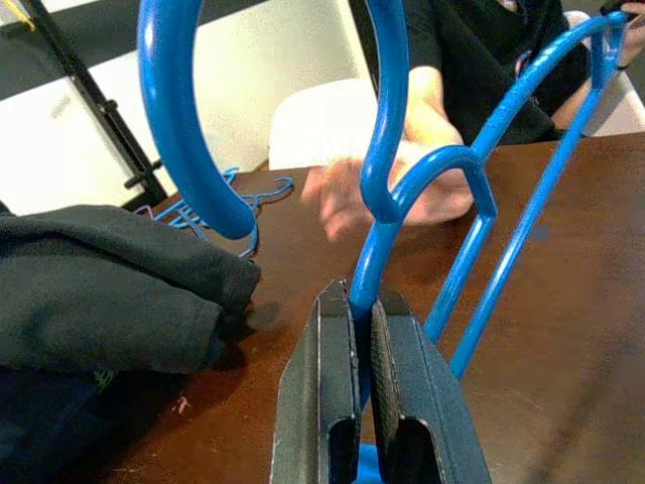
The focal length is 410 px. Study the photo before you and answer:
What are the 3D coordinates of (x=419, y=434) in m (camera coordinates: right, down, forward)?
(0.015, 0.031, 0.065)

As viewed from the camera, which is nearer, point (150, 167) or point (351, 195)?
point (351, 195)

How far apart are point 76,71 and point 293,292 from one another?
1025 millimetres

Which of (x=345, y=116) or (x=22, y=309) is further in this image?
(x=345, y=116)

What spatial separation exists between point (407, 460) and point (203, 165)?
0.198 ft

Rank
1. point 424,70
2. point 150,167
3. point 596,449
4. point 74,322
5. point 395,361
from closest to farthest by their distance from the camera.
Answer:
1. point 395,361
2. point 596,449
3. point 74,322
4. point 424,70
5. point 150,167

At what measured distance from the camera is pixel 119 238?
340 mm

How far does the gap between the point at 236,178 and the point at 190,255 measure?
49.4 centimetres

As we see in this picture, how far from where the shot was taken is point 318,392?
0.070 meters

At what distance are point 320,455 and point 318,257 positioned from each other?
398mm

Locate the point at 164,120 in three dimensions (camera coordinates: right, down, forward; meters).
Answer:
(-0.025, -0.019, 0.066)

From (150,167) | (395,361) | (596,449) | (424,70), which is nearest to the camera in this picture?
(395,361)

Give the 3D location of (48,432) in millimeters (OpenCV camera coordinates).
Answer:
(-192, 136, 285)

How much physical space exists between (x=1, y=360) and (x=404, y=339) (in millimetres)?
294

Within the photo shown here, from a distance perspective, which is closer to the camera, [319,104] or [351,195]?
[351,195]

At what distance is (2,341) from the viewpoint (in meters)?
0.264

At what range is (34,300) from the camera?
281mm

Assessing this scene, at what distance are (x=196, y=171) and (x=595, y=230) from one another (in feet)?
1.203

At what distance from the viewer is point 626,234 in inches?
12.75

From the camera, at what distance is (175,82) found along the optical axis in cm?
6.5

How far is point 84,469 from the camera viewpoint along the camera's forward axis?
1.021 feet

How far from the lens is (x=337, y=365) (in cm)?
7.5

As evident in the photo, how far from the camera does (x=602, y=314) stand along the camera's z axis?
0.892ft
